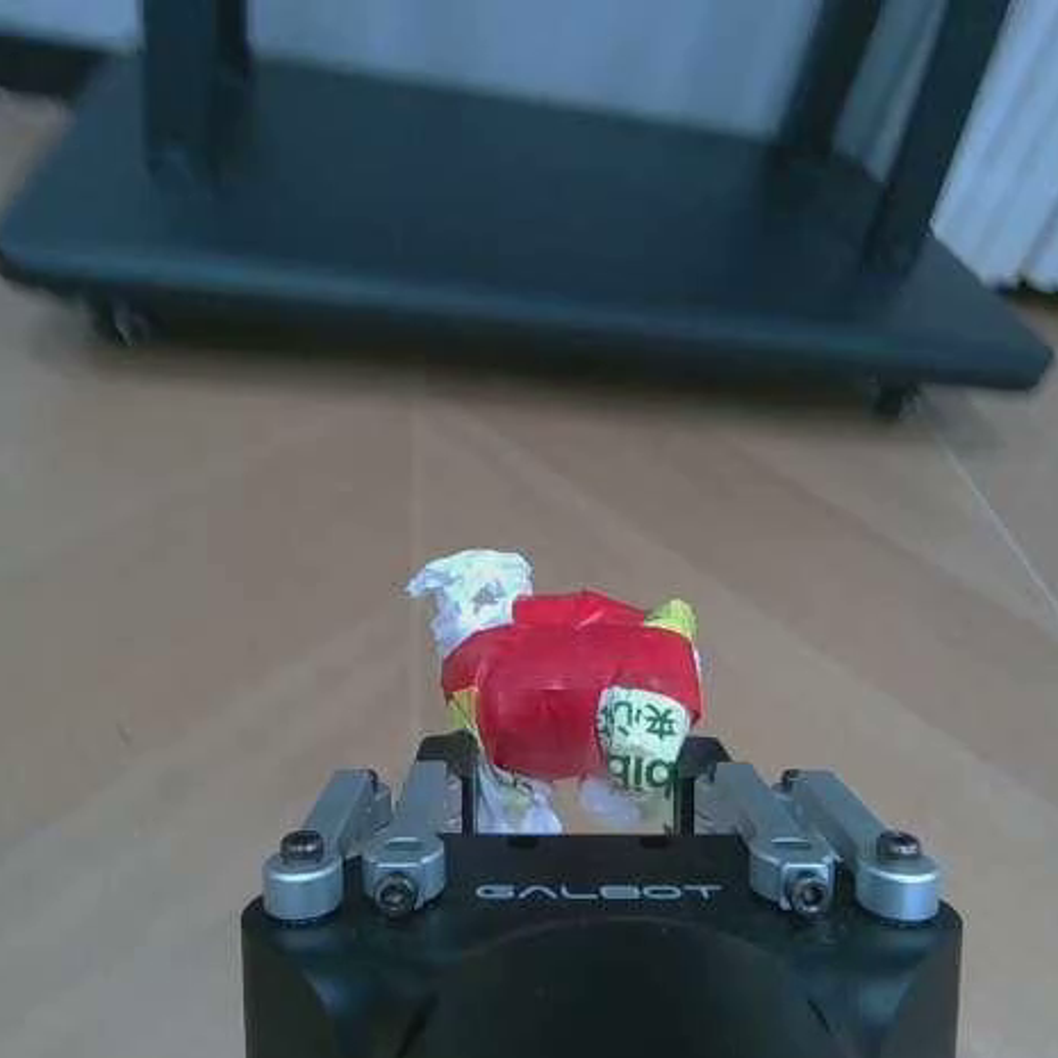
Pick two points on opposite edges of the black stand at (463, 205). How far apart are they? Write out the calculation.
Real size ≈ 61.8 cm
Opposite edges: (12, 205), (931, 205)
Size in the image = 931 − 12 = 919 px
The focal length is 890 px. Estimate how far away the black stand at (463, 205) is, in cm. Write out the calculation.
Depth = focal length × real size / size in the image = 890 × 61.8 / 919 = 59.8 cm
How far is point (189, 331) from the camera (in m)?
0.59
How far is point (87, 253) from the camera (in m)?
0.49
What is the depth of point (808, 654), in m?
0.48
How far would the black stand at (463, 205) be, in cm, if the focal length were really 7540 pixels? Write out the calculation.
Depth = focal length × real size / size in the image = 7540 × 61.8 / 919 = 507.0 cm
